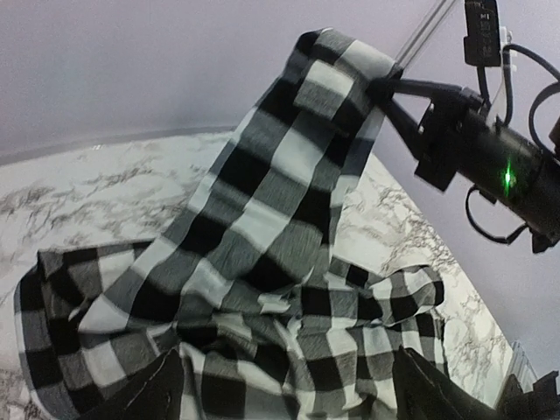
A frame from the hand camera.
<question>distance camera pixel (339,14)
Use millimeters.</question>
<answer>about 436 millimeters</answer>
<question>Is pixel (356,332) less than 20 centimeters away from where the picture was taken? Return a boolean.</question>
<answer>false</answer>
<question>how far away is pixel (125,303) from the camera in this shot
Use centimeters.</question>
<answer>about 22 centimeters</answer>
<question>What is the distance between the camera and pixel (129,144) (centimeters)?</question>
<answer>about 40 centimeters</answer>
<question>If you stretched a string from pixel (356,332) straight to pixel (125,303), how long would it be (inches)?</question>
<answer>about 11 inches</answer>
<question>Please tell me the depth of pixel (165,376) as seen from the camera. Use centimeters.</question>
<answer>about 8 centimeters</answer>
